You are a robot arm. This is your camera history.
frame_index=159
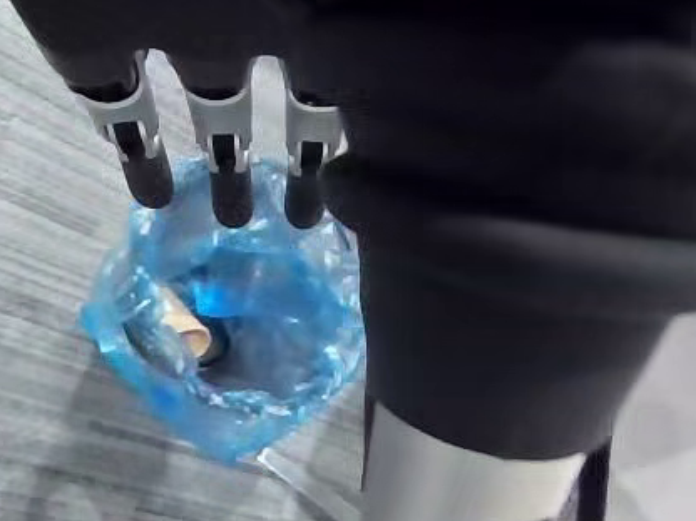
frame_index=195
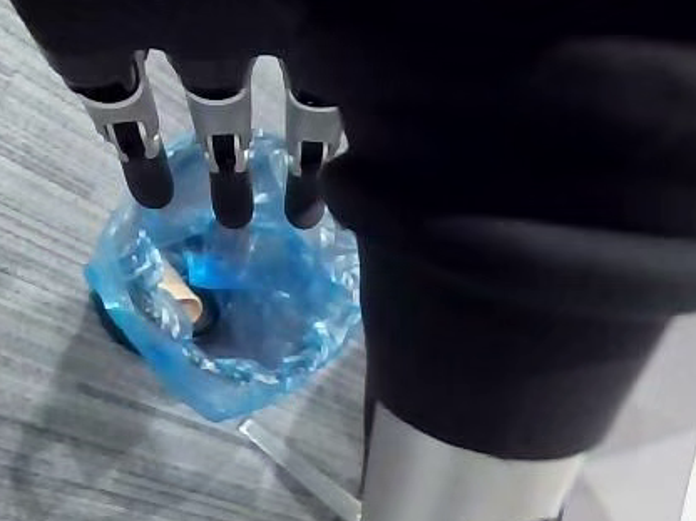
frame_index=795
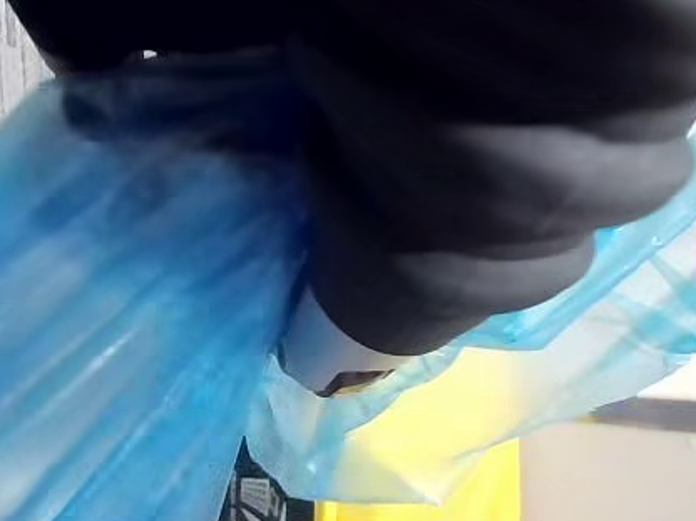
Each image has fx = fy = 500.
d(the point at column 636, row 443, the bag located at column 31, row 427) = 613 millimetres
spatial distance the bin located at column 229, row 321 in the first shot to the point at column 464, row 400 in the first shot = 532 millimetres
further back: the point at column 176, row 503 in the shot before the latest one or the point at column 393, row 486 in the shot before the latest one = The point at column 176, row 503 in the shot before the latest one
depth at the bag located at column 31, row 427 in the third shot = 97 millimetres
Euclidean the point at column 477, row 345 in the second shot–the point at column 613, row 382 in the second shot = 20 millimetres
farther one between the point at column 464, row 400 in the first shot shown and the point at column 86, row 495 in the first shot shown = The point at column 86, row 495 in the first shot shown
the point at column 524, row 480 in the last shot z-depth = 623 millimetres
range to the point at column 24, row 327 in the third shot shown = 96 millimetres
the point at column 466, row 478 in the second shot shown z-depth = 71 millimetres
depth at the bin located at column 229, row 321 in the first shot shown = 573 millimetres
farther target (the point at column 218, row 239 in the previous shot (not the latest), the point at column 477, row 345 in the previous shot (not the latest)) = The point at column 218, row 239 in the previous shot (not the latest)
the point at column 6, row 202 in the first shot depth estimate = 510 millimetres
